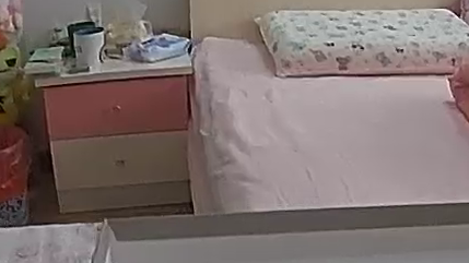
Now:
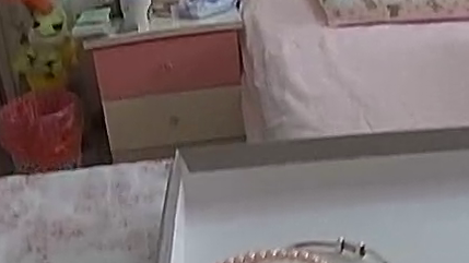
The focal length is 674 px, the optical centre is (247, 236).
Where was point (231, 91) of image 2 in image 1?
[178, 136]
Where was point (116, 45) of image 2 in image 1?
[67, 84]
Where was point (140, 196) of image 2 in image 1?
[70, 259]
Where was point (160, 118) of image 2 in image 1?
[106, 159]
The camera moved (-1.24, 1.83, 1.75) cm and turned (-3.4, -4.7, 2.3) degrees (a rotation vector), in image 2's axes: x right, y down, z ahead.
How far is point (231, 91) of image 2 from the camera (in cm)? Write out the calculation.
Match in image 1: (178, 136)
Lens distortion: small
Corrected for the turn = (178, 136) rotated by (3.4, 4.7, -2.3) degrees = (228, 97)
Disparity in y = 97 - 91 = 6 px, too small to triangulate
Depth by eye: about 198.0 cm
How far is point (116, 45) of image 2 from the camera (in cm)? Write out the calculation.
Match in image 1: (67, 84)
Lens distortion: too large to triangulate
Depth by eye: about 189.1 cm
